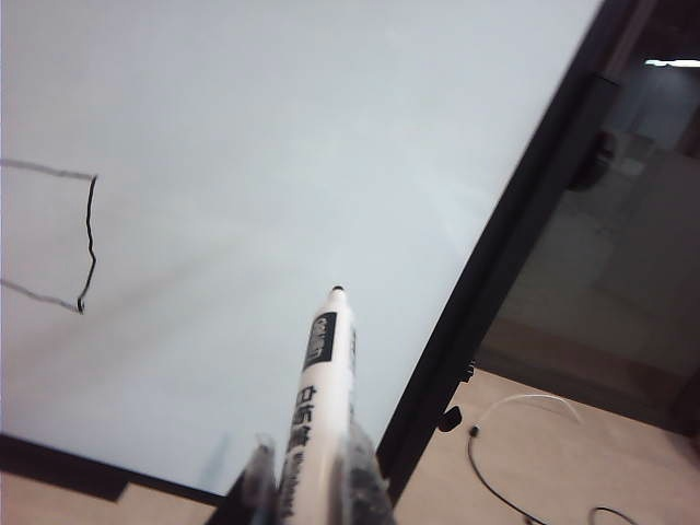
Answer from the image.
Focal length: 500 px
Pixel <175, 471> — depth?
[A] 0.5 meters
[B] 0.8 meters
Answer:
A
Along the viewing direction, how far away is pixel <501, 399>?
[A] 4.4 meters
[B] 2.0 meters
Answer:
B
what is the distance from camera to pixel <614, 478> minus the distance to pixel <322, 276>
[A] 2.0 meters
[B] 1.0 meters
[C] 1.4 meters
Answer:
C
